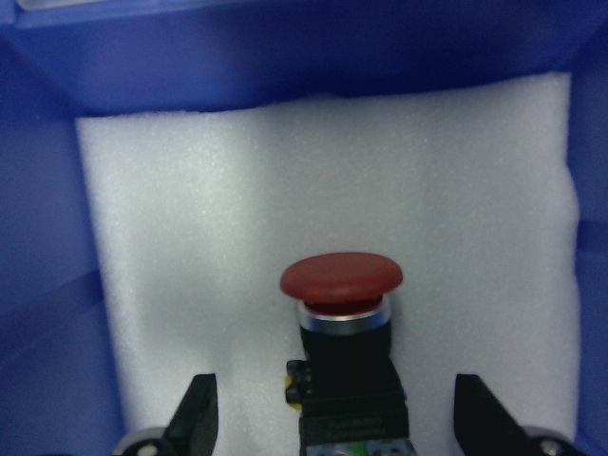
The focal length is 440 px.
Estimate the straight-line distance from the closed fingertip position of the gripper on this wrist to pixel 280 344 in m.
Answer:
0.03

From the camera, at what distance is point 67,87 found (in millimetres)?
141

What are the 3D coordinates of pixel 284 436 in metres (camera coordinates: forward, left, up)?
(0.170, 0.008, -0.080)

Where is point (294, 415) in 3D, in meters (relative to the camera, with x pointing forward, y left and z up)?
(0.169, 0.005, -0.071)

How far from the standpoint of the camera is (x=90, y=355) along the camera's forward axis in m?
0.15

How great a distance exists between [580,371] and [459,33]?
131 millimetres

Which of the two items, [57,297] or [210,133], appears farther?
[210,133]

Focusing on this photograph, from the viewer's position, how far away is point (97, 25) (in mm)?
118

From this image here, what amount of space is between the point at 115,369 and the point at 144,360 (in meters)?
0.01

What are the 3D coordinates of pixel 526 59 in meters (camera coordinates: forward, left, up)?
(0.148, -0.074, 0.058)

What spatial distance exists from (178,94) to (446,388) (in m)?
0.14

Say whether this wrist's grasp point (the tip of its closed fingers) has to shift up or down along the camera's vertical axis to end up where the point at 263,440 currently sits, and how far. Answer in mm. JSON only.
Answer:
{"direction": "down", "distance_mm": 24}

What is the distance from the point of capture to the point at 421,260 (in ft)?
0.53

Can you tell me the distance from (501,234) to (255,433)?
0.12m

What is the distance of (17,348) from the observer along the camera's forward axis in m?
0.12

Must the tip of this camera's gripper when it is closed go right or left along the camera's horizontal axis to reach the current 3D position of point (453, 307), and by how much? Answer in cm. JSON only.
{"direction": "right", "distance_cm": 4.2}

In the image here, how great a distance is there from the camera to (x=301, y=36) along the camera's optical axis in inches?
5.11

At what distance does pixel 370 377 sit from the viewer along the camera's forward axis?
0.14 metres

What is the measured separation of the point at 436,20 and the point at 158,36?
0.263ft

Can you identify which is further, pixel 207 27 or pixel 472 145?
pixel 472 145

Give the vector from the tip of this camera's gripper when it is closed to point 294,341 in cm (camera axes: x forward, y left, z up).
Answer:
(0.5, 1.7, 1.6)

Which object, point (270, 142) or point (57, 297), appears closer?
point (57, 297)

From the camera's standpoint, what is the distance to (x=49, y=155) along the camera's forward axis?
0.14m

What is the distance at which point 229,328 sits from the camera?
6.46 inches

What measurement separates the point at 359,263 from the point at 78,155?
0.10 meters
